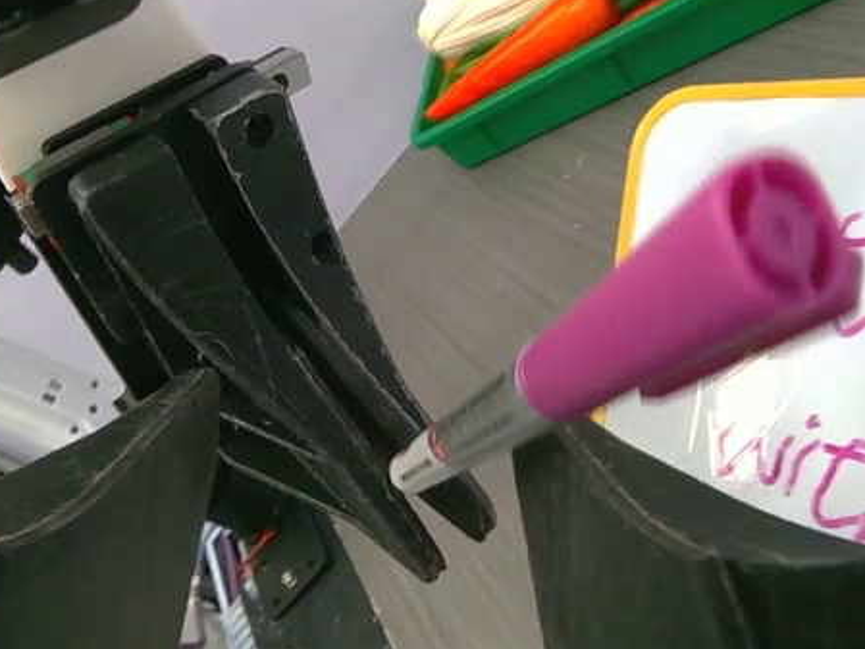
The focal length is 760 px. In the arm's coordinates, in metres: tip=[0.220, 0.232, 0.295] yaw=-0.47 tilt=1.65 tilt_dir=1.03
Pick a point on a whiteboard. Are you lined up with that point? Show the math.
Whiteboard: pixel (850, 432)
Where the gripper would land, going straight down: (415, 425)
Offset right in the picture ≈ 0.061 m
Offset up in the picture ≈ 0.049 m
Picture right, in the arm's axes = (cos(yaw), sin(yaw)) = (cos(-0.47), sin(-0.47)) = (0.892, -0.453)
Picture up, in the arm's axes = (-sin(yaw), cos(yaw)) = (0.453, 0.892)
Move = offset right * picture right + offset up * picture up = 0.061 * (0.892, -0.453) + 0.049 * (0.453, 0.892) = (0.077, 0.016) m
Target = tip + move = (0.220, 0.232) + (0.077, 0.016) = (0.297, 0.248) m
Length of the move = sqrt(0.077^2 + 0.016^2) = 0.079 m
Lined up (within 0.02 m)? 0.079 >= 0.02, so no
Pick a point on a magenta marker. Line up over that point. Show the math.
Magenta marker: pixel (748, 268)
Where the gripper would land, going straight down: (415, 425)
Offset right in the picture ≈ 0.076 m
Offset up in the picture ≈ -0.055 m, ignoring height (the point only appears above the landing spot because of the viewpoint)
Picture right, in the arm's axes = (cos(yaw), sin(yaw)) = (cos(-0.47), sin(-0.47)) = (0.892, -0.453)
Picture up, in the arm's axes = (-sin(yaw), cos(yaw)) = (0.453, 0.892)
Move = offset right * picture right + offset up * picture up = 0.076 * (0.892, -0.453) + (-0.055) * (0.453, 0.892) = (0.043, -0.083) m
Target = tip + move = (0.220, 0.232) + (0.043, -0.083) = (0.263, 0.149) m
Length of the move = sqrt(0.043^2 + (-0.083)^2) = 0.093 m
Lined up before the move (within 0.02 m)? 0.093 >= 0.02, so no
